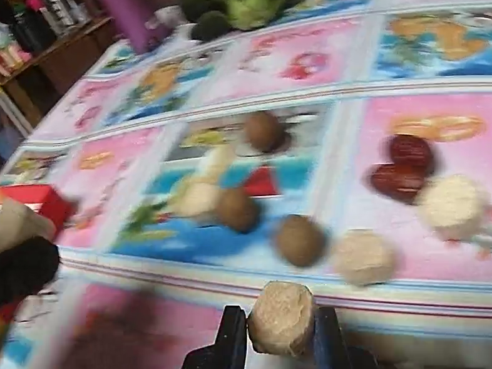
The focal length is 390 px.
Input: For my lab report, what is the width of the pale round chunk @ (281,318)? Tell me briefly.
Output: Close to 1.9 cm.
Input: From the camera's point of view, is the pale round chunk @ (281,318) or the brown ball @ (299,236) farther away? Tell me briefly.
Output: The brown ball is further.
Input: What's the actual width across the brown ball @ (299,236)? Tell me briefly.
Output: 2.2 cm wide.
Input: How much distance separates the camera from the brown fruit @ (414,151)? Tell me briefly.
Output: The brown fruit @ (414,151) sits about 16.4 cm away.
